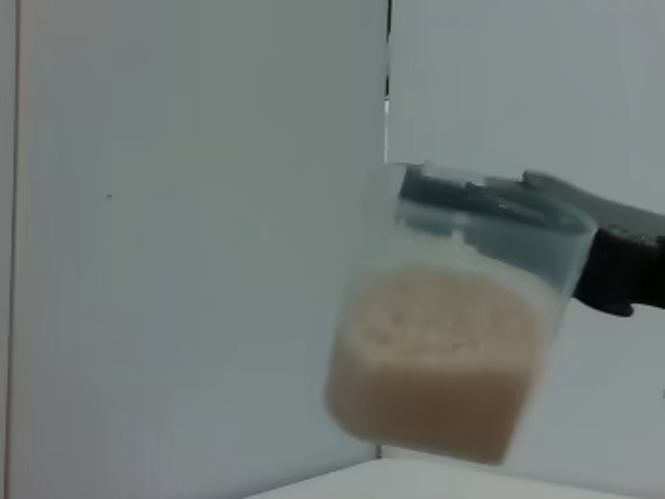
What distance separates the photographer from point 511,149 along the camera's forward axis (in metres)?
0.902

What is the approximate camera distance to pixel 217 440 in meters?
0.786

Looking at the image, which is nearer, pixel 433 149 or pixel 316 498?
pixel 316 498

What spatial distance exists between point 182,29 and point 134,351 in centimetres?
20.5

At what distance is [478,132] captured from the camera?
3.006 ft

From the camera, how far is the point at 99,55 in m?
0.677

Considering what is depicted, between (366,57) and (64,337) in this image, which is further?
(366,57)

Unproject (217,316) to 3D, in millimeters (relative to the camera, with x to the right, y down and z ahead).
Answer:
(-76, 45, 782)

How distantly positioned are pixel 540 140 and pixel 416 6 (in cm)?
15.1

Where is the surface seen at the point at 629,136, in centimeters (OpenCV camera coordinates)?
(20.7, -8.0, 85.5)

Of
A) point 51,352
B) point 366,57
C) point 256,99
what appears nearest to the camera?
point 51,352

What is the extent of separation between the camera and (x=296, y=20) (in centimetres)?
84.6

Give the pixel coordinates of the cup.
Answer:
(453, 339)

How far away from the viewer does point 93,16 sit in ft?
2.203

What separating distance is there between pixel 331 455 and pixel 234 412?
125mm

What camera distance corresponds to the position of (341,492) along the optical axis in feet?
2.718

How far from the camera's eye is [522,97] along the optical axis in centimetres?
89.7

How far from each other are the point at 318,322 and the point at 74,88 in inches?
11.75
